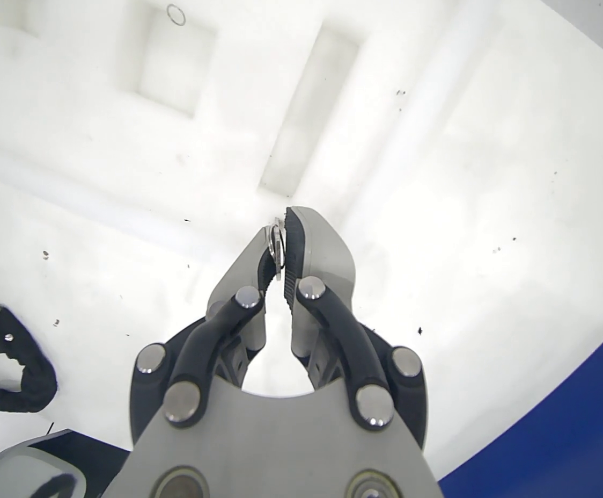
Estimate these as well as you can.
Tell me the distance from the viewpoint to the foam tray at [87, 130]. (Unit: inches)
Approximately 5.9 inches.
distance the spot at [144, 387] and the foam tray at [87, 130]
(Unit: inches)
Approximately 6.8 inches.
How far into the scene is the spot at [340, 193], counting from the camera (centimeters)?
Approximately 17.8 centimeters.
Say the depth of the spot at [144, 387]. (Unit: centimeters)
Approximately 6.6 centimeters.
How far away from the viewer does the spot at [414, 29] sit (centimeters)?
Approximately 12.6 centimeters.
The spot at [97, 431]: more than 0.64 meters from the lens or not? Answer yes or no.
No.
